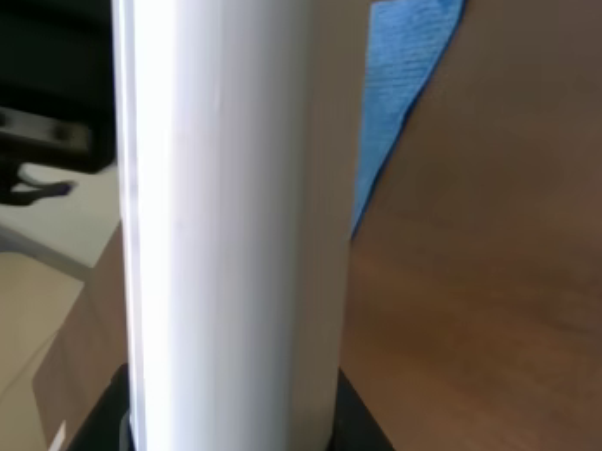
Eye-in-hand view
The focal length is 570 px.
Please report the distance between the lens and the surface at (x=317, y=363).
Options: 66 millimetres | 45 millimetres | 30 millimetres | 97 millimetres
66 millimetres

Find out if the surface at (x=466, y=152) is farther than 200 millimetres from the camera
Options: Yes | No
Yes

Length of the straight line joining the surface at (x=83, y=66) and the surface at (x=466, y=152)?
Options: 494 millimetres | 167 millimetres | 851 millimetres | 287 millimetres
287 millimetres

